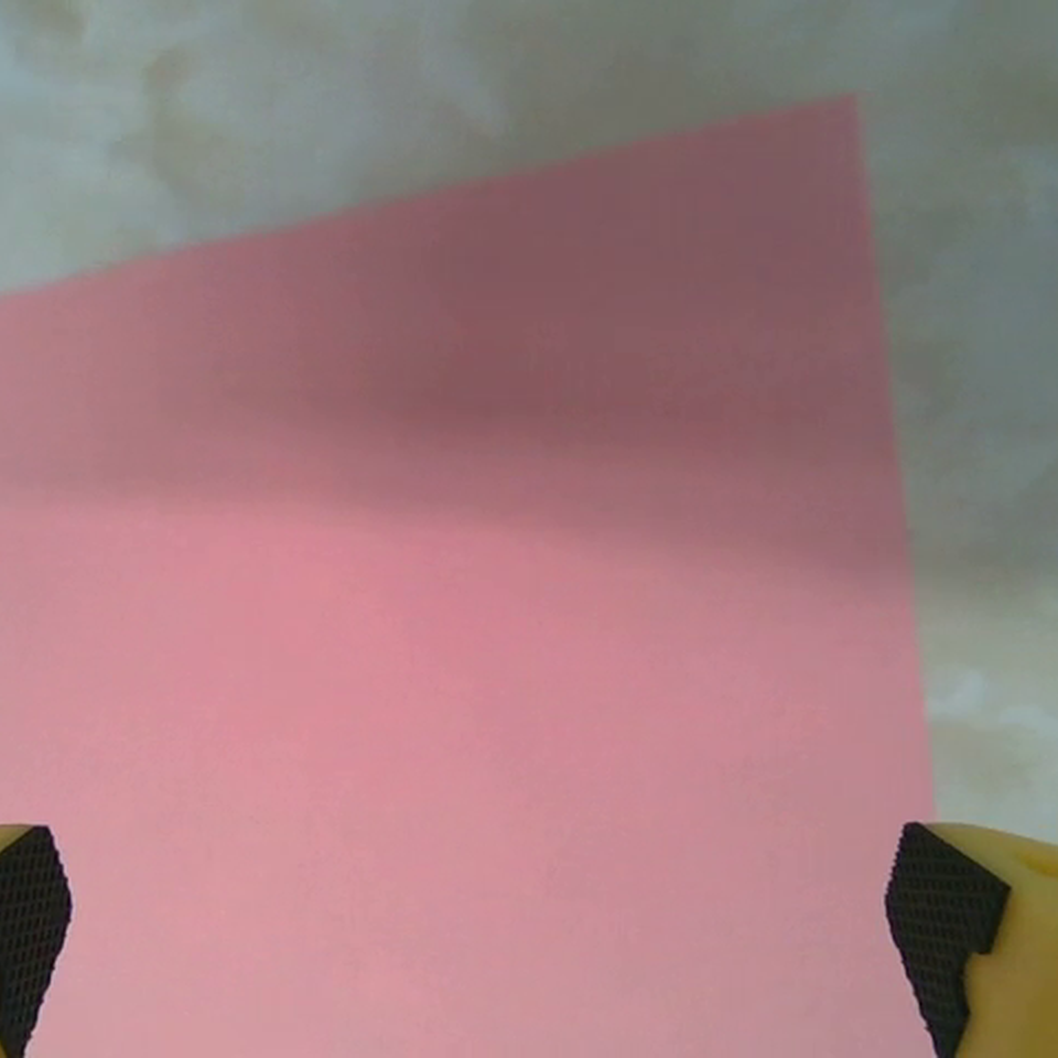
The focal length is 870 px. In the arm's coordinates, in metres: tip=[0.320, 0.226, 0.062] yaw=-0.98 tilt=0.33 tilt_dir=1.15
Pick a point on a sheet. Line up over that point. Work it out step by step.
Sheet: pixel (364, 552)
Going straight down, the gripper lands at: (533, 692)
Offset right in the picture ≈ -0.028 m
Offset up in the picture ≈ 0.023 m
Picture right, in the arm's axes = (cos(yaw), sin(yaw)) = (cos(-0.98), sin(-0.98)) = (0.557, -0.830)
Picture up, in the arm's axes = (-sin(yaw), cos(yaw)) = (0.830, 0.557)
Move = offset right * picture right + offset up * picture up = -0.028 * (0.557, -0.830) + 0.023 * (0.830, 0.557) = (0.003, 0.036) m
Goal = tip + move = (0.320, 0.226) + (0.003, 0.036) = (0.323, 0.262) m
Length of the move = sqrt(0.003^2 + 0.036^2) = 0.036 m
Lined up before the move (within 0.02 m)? 0.036 >= 0.02, so no
